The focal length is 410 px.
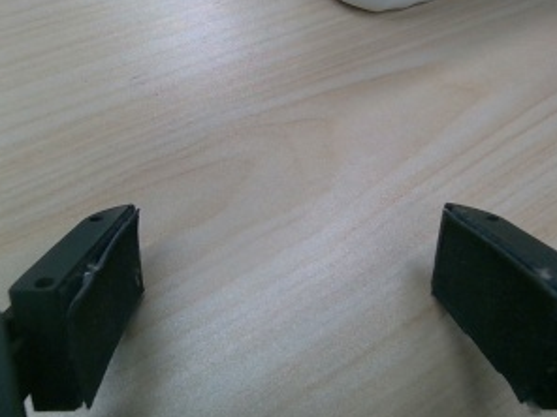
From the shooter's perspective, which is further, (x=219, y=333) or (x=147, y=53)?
(x=147, y=53)

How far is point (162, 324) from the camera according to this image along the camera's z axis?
0.10 metres

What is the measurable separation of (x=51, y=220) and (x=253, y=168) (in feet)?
0.20

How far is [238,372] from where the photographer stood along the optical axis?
0.10 m

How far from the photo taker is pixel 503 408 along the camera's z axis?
9.8cm

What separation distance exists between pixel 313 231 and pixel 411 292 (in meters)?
0.03

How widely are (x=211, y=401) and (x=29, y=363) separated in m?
0.04

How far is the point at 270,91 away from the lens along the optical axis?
13.8cm

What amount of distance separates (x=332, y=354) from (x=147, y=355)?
0.04 meters

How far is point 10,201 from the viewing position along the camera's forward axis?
11.2cm

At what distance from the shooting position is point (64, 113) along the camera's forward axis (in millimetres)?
128

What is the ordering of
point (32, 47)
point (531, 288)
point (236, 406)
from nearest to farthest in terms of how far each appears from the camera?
1. point (531, 288)
2. point (236, 406)
3. point (32, 47)

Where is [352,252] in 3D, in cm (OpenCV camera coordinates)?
(2.0, 1.2, 11.2)

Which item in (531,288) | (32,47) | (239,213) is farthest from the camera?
(32,47)

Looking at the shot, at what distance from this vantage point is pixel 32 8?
0.498 feet

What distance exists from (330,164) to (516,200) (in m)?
0.06

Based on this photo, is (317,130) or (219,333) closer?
(219,333)

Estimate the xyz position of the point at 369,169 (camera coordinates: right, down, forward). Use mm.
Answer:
(27, -12, 125)

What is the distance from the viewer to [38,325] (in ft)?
0.20

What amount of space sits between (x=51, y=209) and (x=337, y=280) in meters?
0.08

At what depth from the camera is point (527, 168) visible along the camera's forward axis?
0.425 feet

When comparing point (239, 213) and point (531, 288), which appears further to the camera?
point (239, 213)

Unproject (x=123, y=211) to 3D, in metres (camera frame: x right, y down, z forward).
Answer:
(-0.033, 0.001, 0.084)
